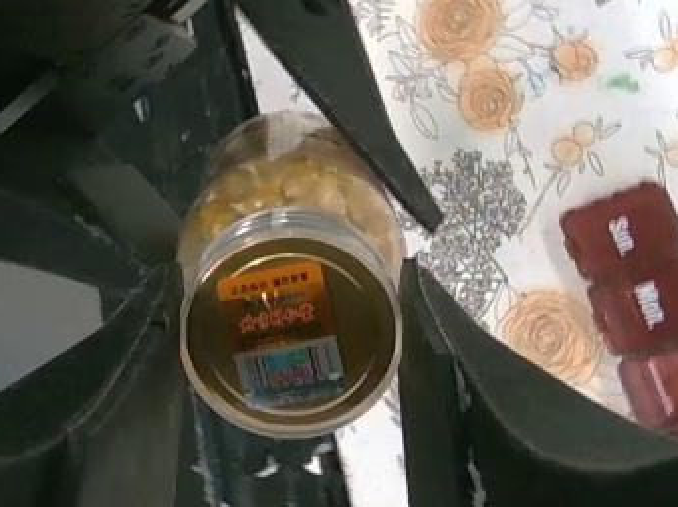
Input: Work out whether the surface at (211, 309) or the surface at (252, 58) is the more distant one.
Output: The surface at (252, 58).
Input: Could you work out the distance between the surface at (355, 442) and the surface at (244, 56) in cm?
Output: 34.6 centimetres.
Input: From the camera's point of view, is the surface at (242, 300) or the surface at (601, 80) farther away?
Output: The surface at (601, 80).
Input: Which of the two, the surface at (510, 278) or the surface at (244, 56), is further from the camera?
Output: The surface at (244, 56).
Input: Let me know the depth of the surface at (355, 442). I need it in cm.
Output: 9.0 centimetres.
Input: So how far is the surface at (242, 300) from the surface at (252, 58) in cm?
Output: 30.4 centimetres.
